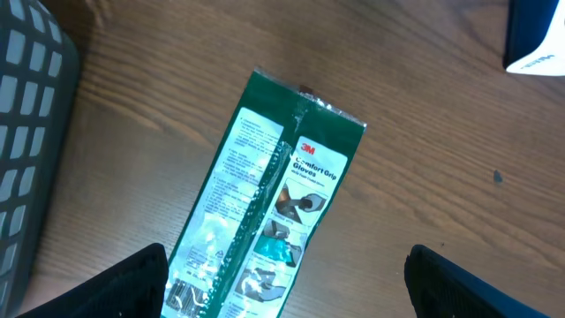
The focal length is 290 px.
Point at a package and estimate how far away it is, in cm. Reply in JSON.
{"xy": [289, 144], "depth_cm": 30.7}
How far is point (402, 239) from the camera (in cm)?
33.6
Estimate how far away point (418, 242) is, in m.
0.338
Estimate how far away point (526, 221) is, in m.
0.347
